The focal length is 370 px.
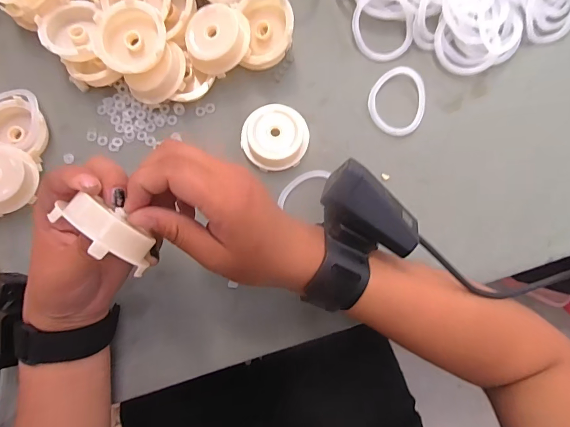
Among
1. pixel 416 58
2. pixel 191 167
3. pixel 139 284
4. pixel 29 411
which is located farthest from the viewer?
pixel 416 58

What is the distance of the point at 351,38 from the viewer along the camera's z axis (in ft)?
1.146

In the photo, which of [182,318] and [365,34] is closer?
[182,318]

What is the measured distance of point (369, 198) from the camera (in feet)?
0.784

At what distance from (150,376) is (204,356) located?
0.048 meters

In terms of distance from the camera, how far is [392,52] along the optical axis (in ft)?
1.144

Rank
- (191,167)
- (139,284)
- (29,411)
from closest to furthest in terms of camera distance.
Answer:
(191,167)
(29,411)
(139,284)

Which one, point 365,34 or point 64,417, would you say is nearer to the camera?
point 64,417

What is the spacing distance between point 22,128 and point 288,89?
0.245 meters

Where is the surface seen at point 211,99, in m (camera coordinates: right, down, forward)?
(-0.069, -0.105, 0.337)

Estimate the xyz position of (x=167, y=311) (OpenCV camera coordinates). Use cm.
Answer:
(-10.3, 8.6, 31.4)

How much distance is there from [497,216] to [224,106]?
0.264 metres

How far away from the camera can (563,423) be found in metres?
0.227

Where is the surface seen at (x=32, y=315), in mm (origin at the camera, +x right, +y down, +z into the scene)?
(-175, 71, 243)

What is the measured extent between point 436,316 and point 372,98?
194 mm

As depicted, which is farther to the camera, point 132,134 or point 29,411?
point 132,134

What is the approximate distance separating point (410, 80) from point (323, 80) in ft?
0.262

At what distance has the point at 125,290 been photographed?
1.017ft

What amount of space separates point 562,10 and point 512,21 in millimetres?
51

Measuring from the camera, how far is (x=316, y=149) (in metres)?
0.336

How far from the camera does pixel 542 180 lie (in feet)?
1.123

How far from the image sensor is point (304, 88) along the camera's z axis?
1.121 ft

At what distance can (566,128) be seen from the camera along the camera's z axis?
34.7 centimetres
